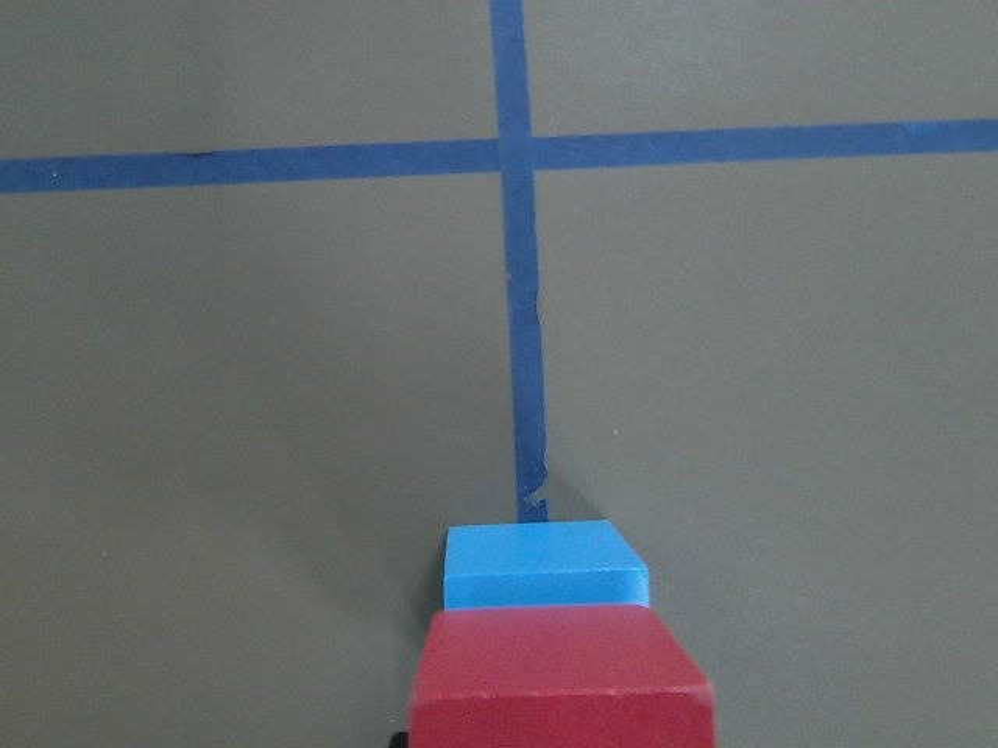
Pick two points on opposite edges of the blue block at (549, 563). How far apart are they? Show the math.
Actual span ≈ 4.9 cm
Edge pixels: (444, 566), (642, 562)
Span in the image = √((642 - 444)² + (566 - 562)²) = 198 px
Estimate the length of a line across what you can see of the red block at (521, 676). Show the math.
Actual span ≈ 5.3 cm
Edge pixels: (417, 676), (705, 676)
Span in the image = 705 - 417 = 288 px
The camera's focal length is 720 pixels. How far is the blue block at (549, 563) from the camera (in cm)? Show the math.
Depth = focal length × actual span / span in the image = 720 × 4.9 / 198 = 17.8 cm
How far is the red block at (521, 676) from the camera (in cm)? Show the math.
Depth = focal length × actual span / span in the image = 720 × 5.3 / 288 = 13.2 cm
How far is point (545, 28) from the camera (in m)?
0.22
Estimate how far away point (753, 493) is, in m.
0.23
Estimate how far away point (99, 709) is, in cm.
22.1
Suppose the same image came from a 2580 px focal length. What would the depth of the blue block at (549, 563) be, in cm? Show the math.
Depth = focal length × actual span / span in the image = 2580 × 4.9 / 198 = 63.8 cm
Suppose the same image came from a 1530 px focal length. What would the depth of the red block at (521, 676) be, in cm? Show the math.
Depth = focal length × actual span / span in the image = 1530 × 5.3 / 288 = 28.2 cm
